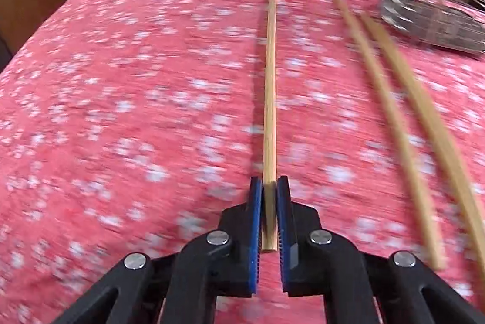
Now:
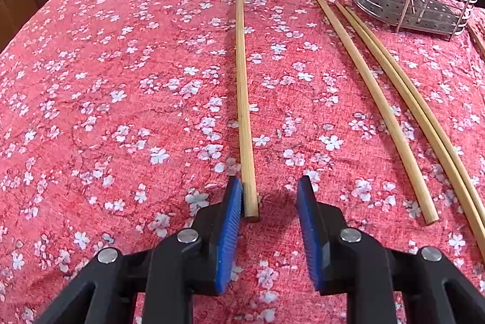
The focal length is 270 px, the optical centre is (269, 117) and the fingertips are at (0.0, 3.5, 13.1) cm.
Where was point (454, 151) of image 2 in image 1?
[471, 188]
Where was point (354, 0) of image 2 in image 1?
[380, 11]
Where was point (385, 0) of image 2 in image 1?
[413, 13]
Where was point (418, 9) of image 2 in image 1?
[448, 24]
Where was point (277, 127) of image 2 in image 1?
[282, 153]
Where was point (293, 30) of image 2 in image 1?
[313, 43]
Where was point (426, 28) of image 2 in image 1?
[455, 45]
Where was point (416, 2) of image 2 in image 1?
[446, 17]
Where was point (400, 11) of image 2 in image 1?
[429, 27]
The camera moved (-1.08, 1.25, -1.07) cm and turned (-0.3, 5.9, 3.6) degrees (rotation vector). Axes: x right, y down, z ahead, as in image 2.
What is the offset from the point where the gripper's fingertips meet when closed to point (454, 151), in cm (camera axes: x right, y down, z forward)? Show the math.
Same point in image 1: (471, 188)
Lens distortion: too large to triangulate
Estimated depth ≈ 13.7 cm
Right of the camera ≈ 11.4 cm
Down from the camera ≈ 2.1 cm
From the fingertips = (right, down, depth) - fingertips = (11.4, 2.1, 13.7) - (0.0, 3.5, 13.1) = (11.4, -1.4, 0.6) cm
Between the fingers? no
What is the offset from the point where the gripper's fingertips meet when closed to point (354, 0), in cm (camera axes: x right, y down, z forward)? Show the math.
Same point in image 1: (380, 11)
Lens distortion: too large to triangulate
Estimated depth ≈ 24.2 cm
Right of the camera ≈ 8.5 cm
Down from the camera ≈ -11.8 cm
From the fingertips = (right, down, depth) - fingertips = (8.5, -11.8, 24.2) - (0.0, 3.5, 13.1) = (8.5, -15.3, 11.1) cm
Between the fingers? no
